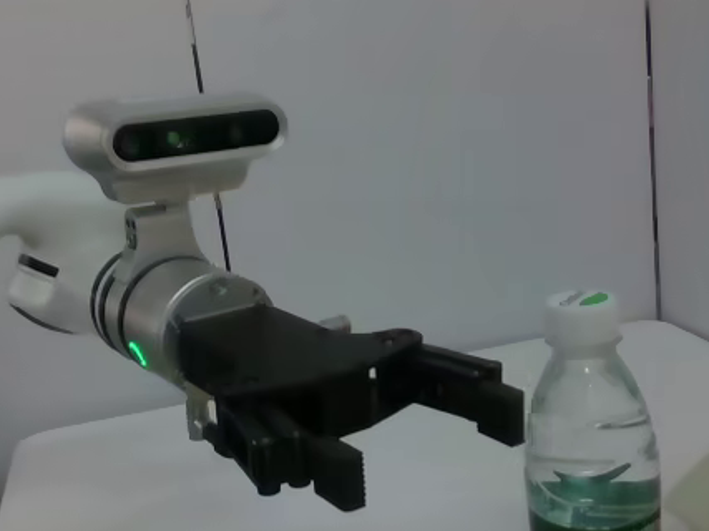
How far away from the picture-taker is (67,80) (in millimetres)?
818

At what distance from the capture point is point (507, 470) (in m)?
0.688

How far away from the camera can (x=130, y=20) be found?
81.5 cm

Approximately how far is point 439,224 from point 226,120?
50.5 cm

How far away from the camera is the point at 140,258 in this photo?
0.458m

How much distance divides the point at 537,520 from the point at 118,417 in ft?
1.640

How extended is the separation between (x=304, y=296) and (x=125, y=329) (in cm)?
44.8

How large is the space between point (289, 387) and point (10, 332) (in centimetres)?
55.6

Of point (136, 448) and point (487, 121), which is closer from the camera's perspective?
point (136, 448)

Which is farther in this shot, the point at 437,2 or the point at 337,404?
the point at 437,2

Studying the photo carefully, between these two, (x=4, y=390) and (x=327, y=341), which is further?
(x=4, y=390)

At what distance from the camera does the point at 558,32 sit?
88.9 centimetres

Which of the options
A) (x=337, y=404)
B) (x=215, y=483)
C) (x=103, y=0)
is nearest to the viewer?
(x=337, y=404)

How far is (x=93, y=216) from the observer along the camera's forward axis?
51.7 centimetres

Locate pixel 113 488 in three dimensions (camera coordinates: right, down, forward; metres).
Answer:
(-0.174, 0.162, 0.727)

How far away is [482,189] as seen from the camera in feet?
2.985

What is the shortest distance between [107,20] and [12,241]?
7.79 inches

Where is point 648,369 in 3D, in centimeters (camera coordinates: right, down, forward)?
(24.6, 8.7, 84.3)

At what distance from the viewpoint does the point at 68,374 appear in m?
0.874

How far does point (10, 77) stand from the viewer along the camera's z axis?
808mm

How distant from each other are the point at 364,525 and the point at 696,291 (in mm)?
427

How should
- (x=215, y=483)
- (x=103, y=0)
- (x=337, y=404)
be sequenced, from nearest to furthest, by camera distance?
(x=337, y=404), (x=215, y=483), (x=103, y=0)

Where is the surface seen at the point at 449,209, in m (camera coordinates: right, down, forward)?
(0.086, -0.050, 0.908)
